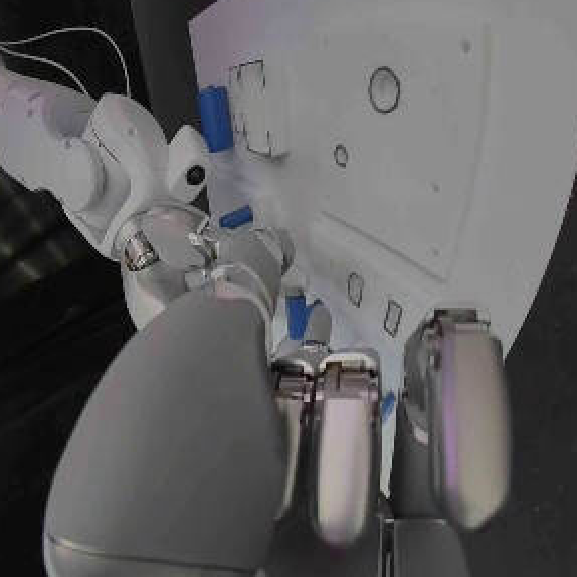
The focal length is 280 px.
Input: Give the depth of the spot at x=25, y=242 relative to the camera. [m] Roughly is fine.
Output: Looks like 0.77m.
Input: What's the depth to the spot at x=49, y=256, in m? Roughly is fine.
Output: I'd estimate 0.86m.
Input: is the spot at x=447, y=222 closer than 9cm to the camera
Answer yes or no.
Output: no
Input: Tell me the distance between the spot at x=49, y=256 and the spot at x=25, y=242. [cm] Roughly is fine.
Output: Straight line: 12cm.
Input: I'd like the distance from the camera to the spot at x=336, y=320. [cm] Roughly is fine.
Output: That's 25cm.
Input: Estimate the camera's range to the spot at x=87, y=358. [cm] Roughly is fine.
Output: I'd estimate 84cm.
